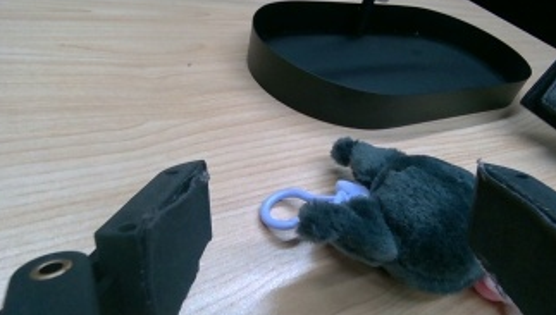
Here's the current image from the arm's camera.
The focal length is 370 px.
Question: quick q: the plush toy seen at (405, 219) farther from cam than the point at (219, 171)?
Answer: No

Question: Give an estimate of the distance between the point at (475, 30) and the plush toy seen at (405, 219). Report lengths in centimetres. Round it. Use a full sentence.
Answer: distance from the point at (475, 30) to the plush toy seen at (405, 219) is roughly 36 centimeters

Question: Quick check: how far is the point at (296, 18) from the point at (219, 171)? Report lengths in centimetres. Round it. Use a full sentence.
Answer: The direct distance between the point at (296, 18) and the point at (219, 171) works out to 20 centimeters.

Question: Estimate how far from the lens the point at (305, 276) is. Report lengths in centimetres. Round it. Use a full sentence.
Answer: The z-distance from the camera to the point at (305, 276) is 17 centimeters.

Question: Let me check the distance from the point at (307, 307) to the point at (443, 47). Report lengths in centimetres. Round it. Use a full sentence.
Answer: The Euclidean distance from the point at (307, 307) to the point at (443, 47) measures 38 centimeters.

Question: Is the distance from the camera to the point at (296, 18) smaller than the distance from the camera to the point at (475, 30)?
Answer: Yes

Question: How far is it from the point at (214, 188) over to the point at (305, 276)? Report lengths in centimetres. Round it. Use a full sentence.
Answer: The 3D distance between the point at (214, 188) and the point at (305, 276) comes to 6 centimeters.

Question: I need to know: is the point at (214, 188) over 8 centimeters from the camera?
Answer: Yes

